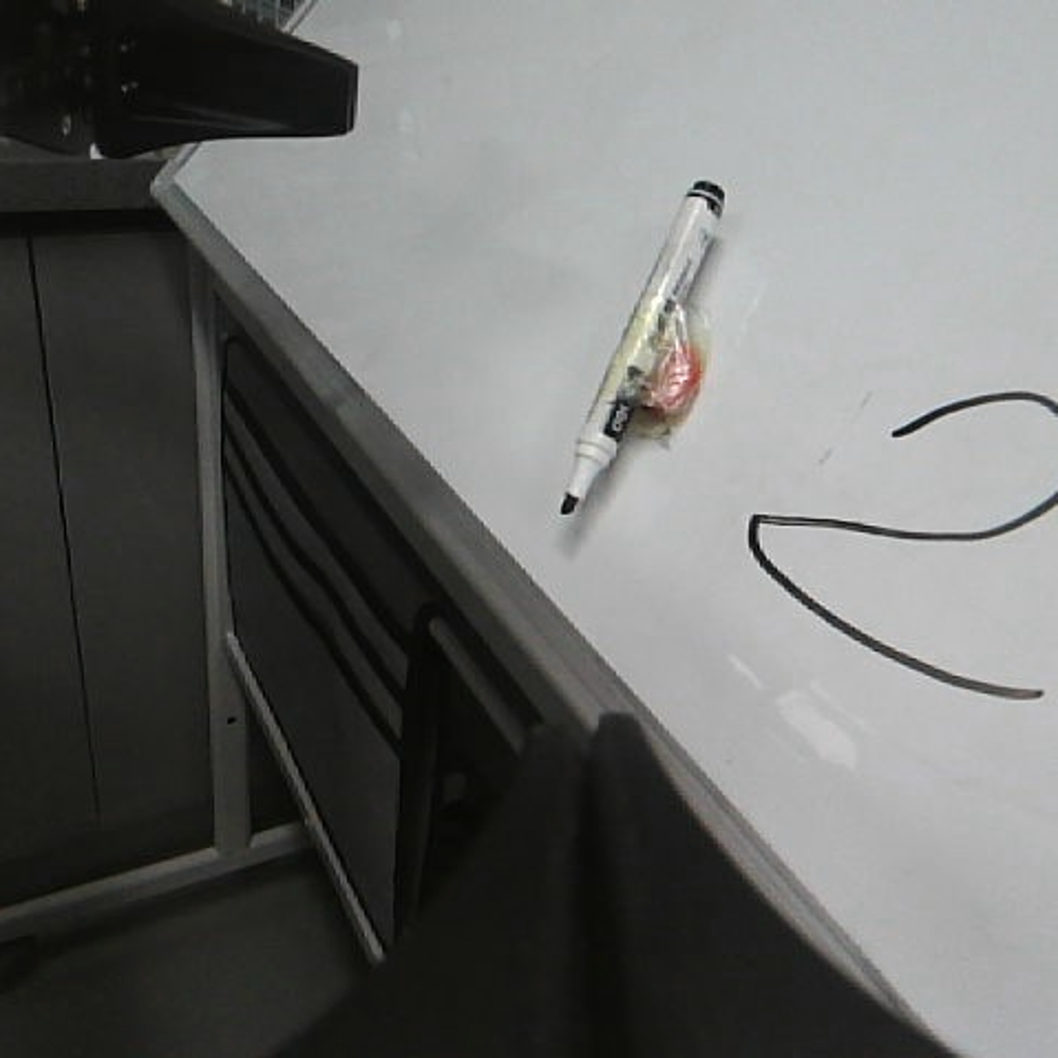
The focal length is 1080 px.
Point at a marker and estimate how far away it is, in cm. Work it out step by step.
Pixel: (692, 233)
Opposite edges: (569, 514), (711, 183)
Apparent size = sqrt((711 - 569)^2 + (514 - 183)^2) = 360 px
Real size: about 13.7 cm
Distance = focal length * real size / apparent size = 1080 * 13.7 / 360 = 41.1 cm
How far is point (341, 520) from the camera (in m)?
0.645
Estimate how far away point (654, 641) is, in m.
0.353
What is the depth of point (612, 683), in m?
0.355
